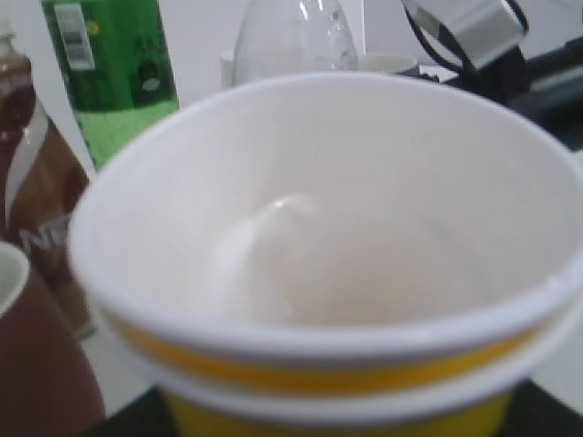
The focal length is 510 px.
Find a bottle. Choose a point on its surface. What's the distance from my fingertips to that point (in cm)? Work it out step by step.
Where the fingertips would meet: pixel (340, 329), depth ~ 12.0 cm
Bottle: pixel (101, 13), depth ~ 26.8 cm
Forward = object depth - fingertip depth = 26.8 - 12.0 = 14.8 cm
Right of the fingertips ~ -12.2 cm
Down from the fingertips ~ -12.7 cm
Distance = sqrt(forward**2 + right**2 + down**2) = sqrt(14.8**2 + (-12.2)**2 + (-12.7)**2) = 23.0 cm
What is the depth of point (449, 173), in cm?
9.9
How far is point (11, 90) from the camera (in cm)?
21.7
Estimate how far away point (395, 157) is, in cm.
10.4
